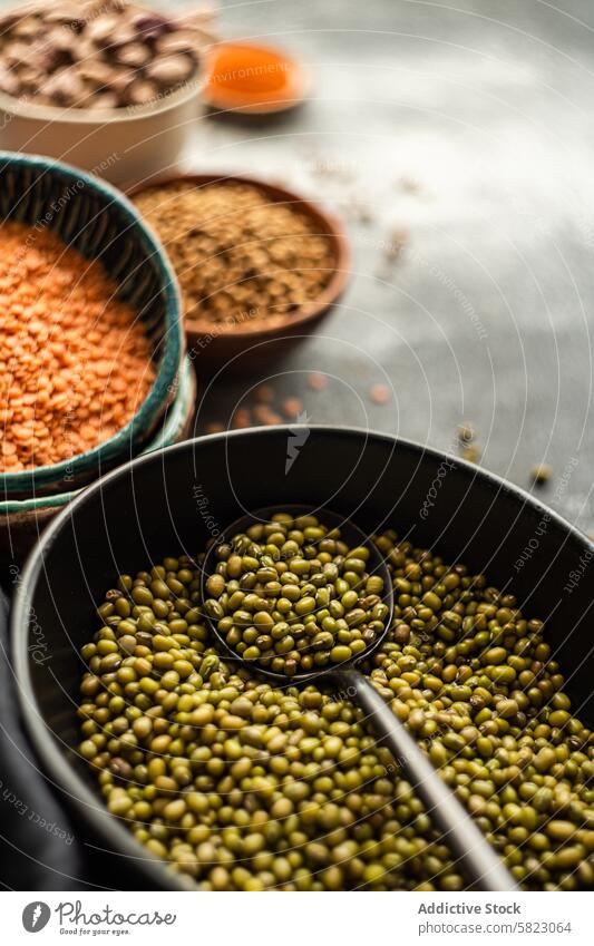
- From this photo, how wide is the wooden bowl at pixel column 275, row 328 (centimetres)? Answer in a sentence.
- The wooden bowl at pixel column 275, row 328 is approximately 7.4 cm in width.
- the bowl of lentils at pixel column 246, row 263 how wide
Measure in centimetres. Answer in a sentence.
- A gripper closing on the bowl of lentils at pixel column 246, row 263 needs an opening of about 7.0 cm.
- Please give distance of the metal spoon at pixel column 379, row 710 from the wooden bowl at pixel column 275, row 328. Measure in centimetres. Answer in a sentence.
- The actual distance between the metal spoon at pixel column 379, row 710 and the wooden bowl at pixel column 275, row 328 is close to 14.2 cm.
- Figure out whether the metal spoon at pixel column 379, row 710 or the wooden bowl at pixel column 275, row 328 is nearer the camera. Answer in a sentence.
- Between the metal spoon at pixel column 379, row 710 and the wooden bowl at pixel column 275, row 328, the nearer to the camera turns out to be the metal spoon.
